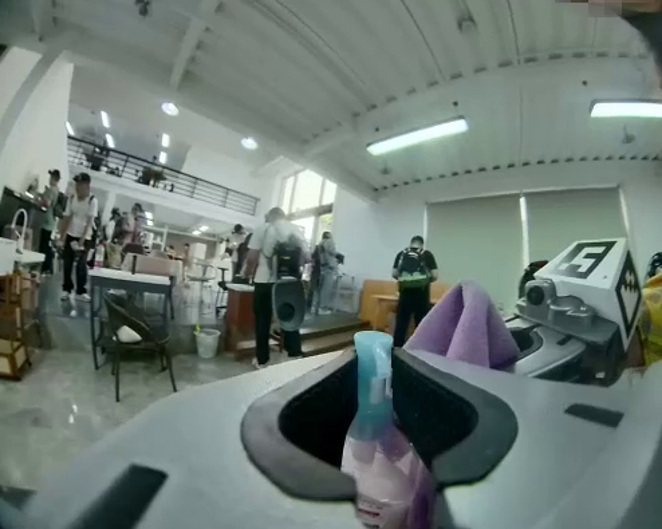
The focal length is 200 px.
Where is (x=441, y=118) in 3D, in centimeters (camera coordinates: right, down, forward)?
(122.2, -171.3, 178.7)

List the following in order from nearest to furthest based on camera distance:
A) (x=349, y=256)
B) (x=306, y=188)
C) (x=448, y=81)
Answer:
(x=448, y=81) → (x=349, y=256) → (x=306, y=188)

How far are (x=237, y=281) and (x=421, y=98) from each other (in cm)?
298.4

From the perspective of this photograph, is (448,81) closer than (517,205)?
Yes

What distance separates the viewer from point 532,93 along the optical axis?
95.8cm

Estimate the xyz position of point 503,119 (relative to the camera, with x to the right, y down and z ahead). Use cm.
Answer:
(189.4, -167.0, 145.9)

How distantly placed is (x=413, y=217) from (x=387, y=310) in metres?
1.80

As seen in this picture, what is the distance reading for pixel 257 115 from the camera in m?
2.27

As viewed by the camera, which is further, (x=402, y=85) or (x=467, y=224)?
(x=467, y=224)

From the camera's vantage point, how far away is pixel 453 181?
2983mm

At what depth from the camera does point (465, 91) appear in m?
1.31

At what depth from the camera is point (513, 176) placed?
224.1 centimetres

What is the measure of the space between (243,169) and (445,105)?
263.23 inches

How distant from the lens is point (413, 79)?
141.0cm

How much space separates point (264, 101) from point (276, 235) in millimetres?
1718

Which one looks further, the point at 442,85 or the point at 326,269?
the point at 326,269

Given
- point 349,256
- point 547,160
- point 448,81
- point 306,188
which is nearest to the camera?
point 448,81

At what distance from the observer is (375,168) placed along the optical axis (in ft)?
10.75

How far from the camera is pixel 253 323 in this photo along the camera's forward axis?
87.22 inches

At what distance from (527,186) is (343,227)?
3.80m

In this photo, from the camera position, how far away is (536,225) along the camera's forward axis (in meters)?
2.10

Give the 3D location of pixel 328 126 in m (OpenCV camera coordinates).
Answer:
(-0.086, -1.825, 2.379)

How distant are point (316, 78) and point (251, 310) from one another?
2.52 metres
